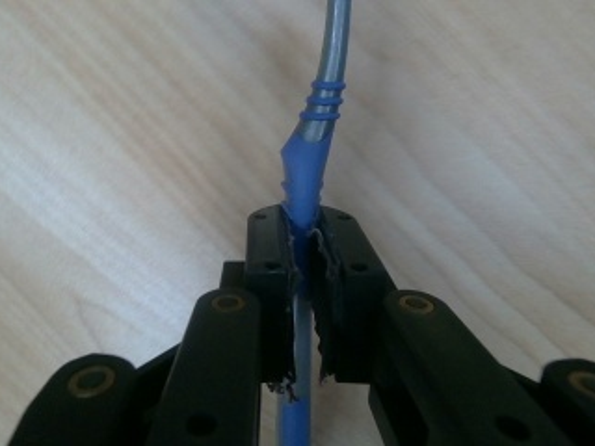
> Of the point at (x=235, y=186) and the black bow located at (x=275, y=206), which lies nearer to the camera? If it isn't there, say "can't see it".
can't see it
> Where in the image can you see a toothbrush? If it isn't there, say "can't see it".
(x=311, y=153)
